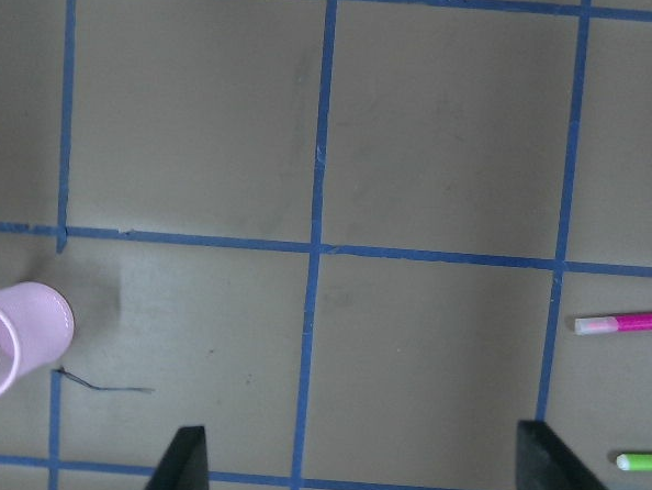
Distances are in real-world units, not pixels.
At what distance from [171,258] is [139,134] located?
0.122 meters

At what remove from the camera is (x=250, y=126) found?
1.598 ft

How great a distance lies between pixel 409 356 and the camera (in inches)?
19.87

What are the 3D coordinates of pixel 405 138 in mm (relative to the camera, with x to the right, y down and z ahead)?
(76, -101, 489)

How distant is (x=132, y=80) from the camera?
0.483 metres

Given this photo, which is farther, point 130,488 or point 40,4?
point 130,488

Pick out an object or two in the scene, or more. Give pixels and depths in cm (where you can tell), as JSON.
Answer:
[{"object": "pink pen", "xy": [625, 322], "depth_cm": 49.2}, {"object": "cup", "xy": [11, 341]}]

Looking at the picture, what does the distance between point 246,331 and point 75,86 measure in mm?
286

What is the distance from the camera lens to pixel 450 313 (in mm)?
502

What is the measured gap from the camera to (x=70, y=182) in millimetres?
490

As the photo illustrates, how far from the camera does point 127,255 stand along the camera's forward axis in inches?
19.51

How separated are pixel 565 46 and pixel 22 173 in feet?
1.743

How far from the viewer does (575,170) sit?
0.492 m

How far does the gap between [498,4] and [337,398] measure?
40.6 centimetres

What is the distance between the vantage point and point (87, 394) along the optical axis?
506 millimetres

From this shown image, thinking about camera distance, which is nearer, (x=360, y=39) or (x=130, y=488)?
(x=360, y=39)

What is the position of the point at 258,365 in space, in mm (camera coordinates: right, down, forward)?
(-67, 119, 504)
